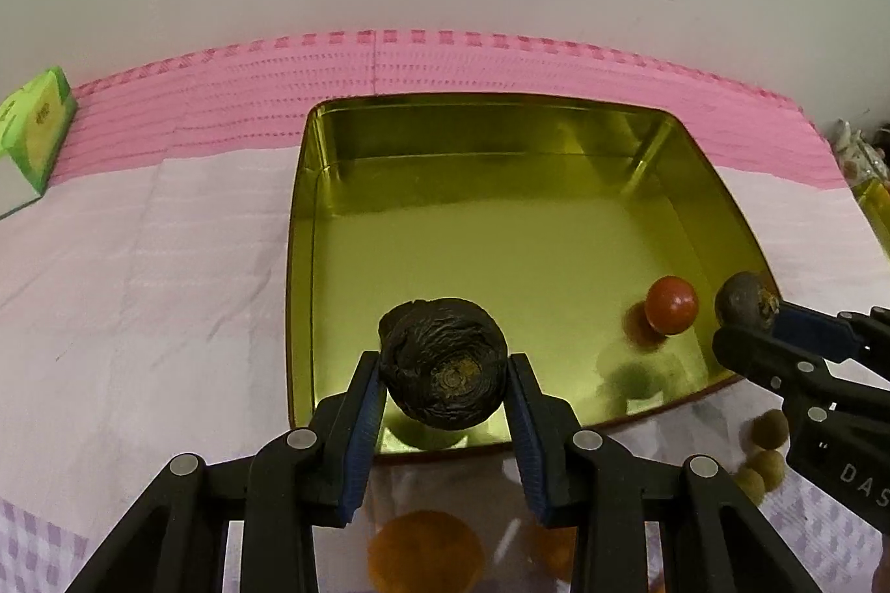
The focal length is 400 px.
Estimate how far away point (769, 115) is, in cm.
34.7
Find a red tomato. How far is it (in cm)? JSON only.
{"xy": [669, 307], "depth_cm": 17.5}
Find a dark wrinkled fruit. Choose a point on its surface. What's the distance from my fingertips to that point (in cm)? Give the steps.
Where the fingertips would meet: at (440, 361), depth ≈ 13.1 cm
Dark wrinkled fruit: at (442, 363), depth ≈ 10.6 cm
Forward = object depth - fingertip depth = 10.6 - 13.1 = -2.5 cm
Right of the fingertips ≈ 0.0 cm
Down from the fingertips ≈ -0.6 cm
Total distance = √(forward² + right² + down²) = √((-2.5)² + 0.0² + (-0.6)²) = 2.6 cm
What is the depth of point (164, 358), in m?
0.160
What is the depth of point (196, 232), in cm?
20.0
